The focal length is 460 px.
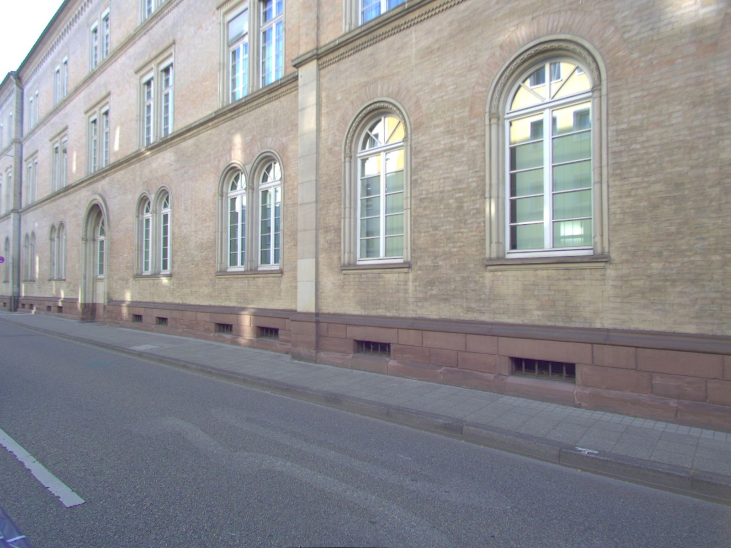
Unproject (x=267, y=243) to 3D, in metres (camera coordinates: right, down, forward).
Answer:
(-2.46, -0.74, 11.29)

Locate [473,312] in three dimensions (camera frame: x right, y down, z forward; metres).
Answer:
(1.55, 0.54, 6.69)

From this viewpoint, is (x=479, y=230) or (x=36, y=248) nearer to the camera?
(x=479, y=230)

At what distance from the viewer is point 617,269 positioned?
18.2 feet

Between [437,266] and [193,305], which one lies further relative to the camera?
[193,305]

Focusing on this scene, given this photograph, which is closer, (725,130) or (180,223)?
(725,130)

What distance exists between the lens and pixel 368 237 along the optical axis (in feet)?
27.3

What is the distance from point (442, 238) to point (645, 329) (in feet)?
9.37

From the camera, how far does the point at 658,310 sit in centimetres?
524

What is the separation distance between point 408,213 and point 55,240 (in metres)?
21.8

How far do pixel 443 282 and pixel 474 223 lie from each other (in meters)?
0.97

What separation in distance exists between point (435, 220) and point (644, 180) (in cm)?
275

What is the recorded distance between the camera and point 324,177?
28.8 ft

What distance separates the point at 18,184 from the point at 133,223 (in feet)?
57.4

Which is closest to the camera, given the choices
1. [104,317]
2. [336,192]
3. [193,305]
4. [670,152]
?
[670,152]

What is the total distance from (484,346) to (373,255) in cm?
312

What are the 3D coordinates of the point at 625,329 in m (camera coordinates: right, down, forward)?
(2.98, 0.62, 5.43)

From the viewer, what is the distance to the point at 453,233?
22.7 feet

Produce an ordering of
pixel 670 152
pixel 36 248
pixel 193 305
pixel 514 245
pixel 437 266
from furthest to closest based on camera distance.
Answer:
1. pixel 36 248
2. pixel 193 305
3. pixel 437 266
4. pixel 514 245
5. pixel 670 152

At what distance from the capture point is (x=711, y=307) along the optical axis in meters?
4.99

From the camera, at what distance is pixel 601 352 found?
5.53m

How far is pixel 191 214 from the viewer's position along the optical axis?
41.9 feet

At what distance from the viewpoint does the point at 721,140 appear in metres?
4.95
